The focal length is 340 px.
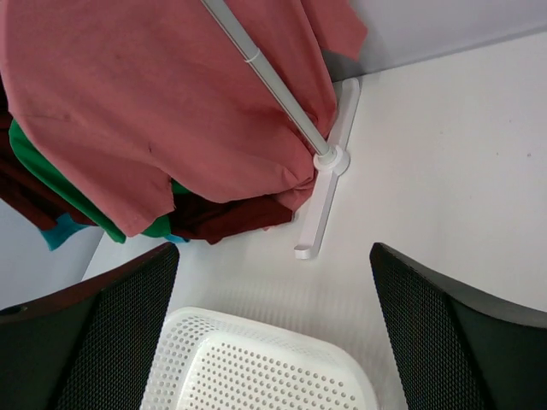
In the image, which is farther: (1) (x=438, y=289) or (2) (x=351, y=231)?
(2) (x=351, y=231)

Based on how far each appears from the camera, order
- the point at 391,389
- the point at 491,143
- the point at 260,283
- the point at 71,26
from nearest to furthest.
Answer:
the point at 71,26 → the point at 391,389 → the point at 491,143 → the point at 260,283

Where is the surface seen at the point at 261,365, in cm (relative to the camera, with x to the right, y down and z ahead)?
(-2.4, 23.3, 49.0)

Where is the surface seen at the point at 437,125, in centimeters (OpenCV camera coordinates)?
(25.3, -12.9, 52.7)

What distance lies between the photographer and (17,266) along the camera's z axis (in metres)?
0.746

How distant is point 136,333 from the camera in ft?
0.346

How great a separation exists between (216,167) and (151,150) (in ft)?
0.293

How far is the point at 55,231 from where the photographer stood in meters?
0.498

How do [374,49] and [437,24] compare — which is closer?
[437,24]

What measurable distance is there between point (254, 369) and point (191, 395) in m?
0.122

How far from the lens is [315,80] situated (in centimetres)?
57.9

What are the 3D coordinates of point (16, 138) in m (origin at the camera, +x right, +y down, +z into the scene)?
(-0.294, -0.077, 0.372)

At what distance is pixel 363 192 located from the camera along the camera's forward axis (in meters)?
0.536

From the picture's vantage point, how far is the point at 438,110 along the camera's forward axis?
21.27 inches

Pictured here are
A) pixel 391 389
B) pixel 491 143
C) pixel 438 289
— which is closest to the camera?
pixel 438 289

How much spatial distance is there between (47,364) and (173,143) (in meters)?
0.404

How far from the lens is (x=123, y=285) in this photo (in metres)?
0.097

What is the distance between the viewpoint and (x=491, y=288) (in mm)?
386

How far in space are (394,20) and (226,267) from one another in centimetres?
52.6

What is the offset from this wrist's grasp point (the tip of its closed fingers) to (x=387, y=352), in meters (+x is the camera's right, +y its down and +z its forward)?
(0.138, 0.163, 0.262)

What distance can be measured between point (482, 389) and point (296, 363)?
428mm

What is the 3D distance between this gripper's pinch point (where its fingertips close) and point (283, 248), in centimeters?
42.0

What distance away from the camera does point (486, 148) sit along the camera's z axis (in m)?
0.468

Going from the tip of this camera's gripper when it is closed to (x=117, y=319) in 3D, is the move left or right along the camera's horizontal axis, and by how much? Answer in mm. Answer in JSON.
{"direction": "left", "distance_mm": 44}

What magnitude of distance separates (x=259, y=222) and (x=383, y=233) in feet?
0.695

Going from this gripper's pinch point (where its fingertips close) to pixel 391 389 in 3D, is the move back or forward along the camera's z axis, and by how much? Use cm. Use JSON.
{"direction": "forward", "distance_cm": 24.1}

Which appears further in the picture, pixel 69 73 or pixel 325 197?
pixel 325 197
